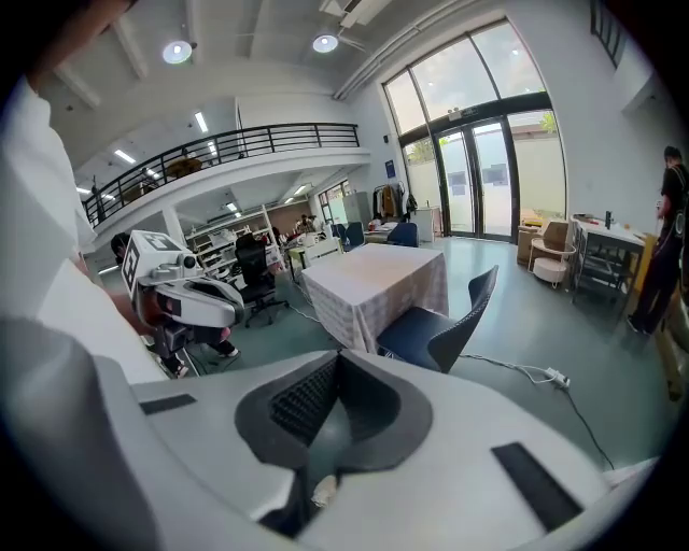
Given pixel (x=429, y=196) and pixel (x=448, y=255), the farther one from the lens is pixel (x=429, y=196).
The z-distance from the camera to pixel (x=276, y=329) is 1.9 m.
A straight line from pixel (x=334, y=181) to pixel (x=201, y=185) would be 4.7 m long.
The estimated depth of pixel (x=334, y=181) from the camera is 6.0 m.
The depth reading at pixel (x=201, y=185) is 2.5 m.
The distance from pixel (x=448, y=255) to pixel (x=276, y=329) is 3.1 m.
